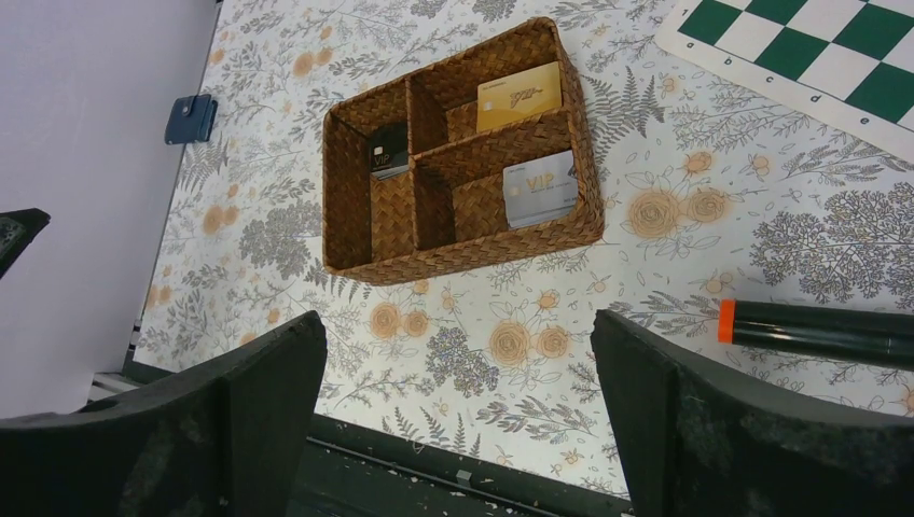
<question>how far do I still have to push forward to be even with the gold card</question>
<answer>33.6 centimeters</answer>
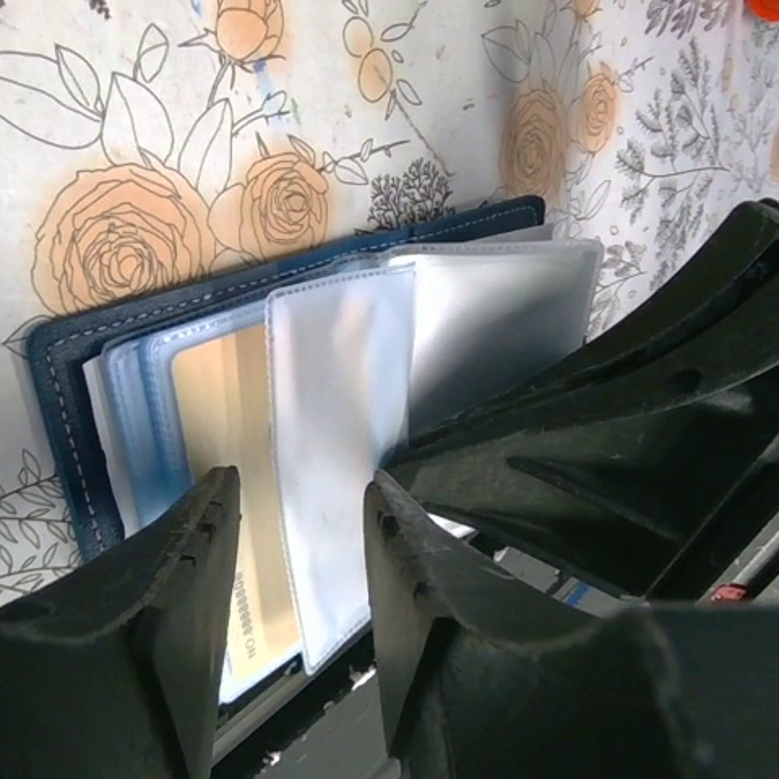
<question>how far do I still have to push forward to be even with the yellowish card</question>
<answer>1.9 centimeters</answer>
